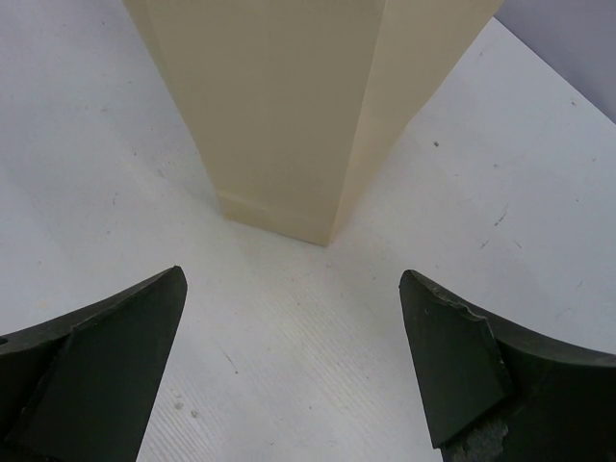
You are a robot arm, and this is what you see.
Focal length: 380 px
the depth at pixel (468, 220) in cm?
Answer: Estimated at 41.0 centimetres.
Work out whether pixel (310, 412) or pixel (37, 165) is the more distant one.
Answer: Pixel (37, 165) is deeper.
How far away does pixel (330, 334) sit from the point where this was shot in cm?
Answer: Maybe 35.6 centimetres.
At what distance from the camera does pixel (154, 97) appear in cm?
Answer: Depth: 42.4 centimetres.
So how far is pixel (125, 223) from pixel (442, 273) in cm?
Answer: I'd say 32.4 centimetres.
